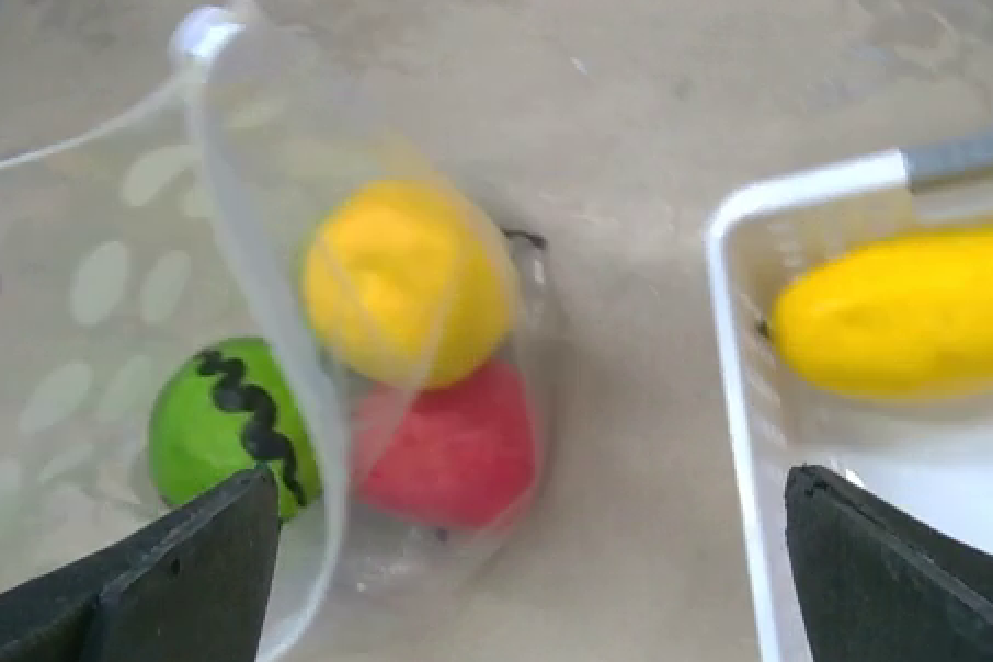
- Viewing this image upside down (turned, not mirrored), which side of the yellow fruit at (948, 312) is the red fruit at (452, 472) on, right or left? Format: JSON
- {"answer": "right"}
- Going straight to the red fruit at (452, 472) from the yellow fruit at (948, 312), does the wrist move toward the image's left or right side? Format: JSON
- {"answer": "left"}
- A graduated filter darkens the photo progressively toward its bottom edge. Which of the red fruit at (452, 472) or the yellow fruit at (948, 312) gets darkened more? Format: JSON
- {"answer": "the red fruit"}
